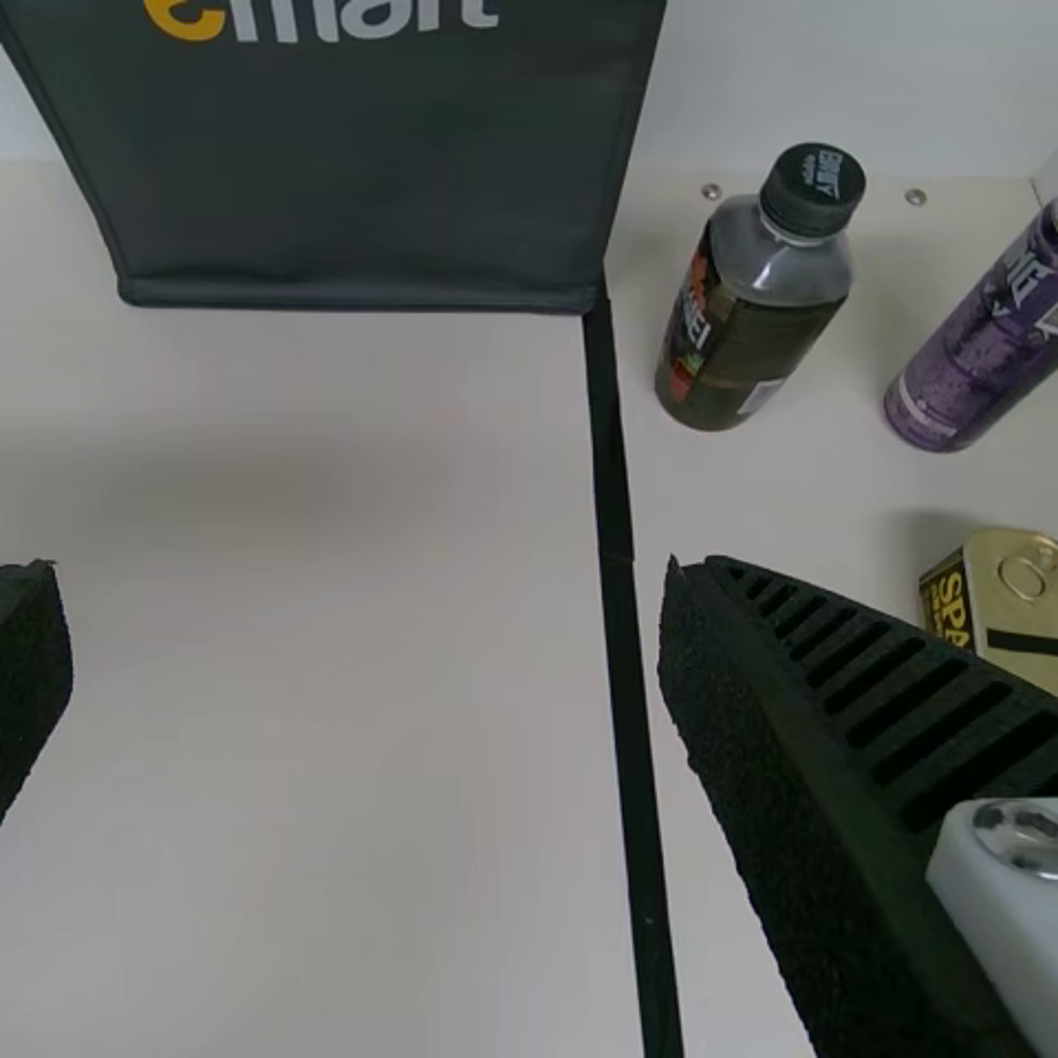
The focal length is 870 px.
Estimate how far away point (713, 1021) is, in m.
0.383
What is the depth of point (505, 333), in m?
0.538
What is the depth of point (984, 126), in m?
0.566
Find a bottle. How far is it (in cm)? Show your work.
Position in the image: (765, 287)
Edges: (695, 253), (829, 320)
Apparent size = sqrt((829 - 695)**2 + (320 - 253)**2) = 150 px
Actual size ~ 7.1 cm
Depth = focal length * actual size / apparent size = 870 * 7.1 / 150 = 41.2 cm
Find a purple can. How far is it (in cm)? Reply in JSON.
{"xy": [1054, 292], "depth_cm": 38.7}
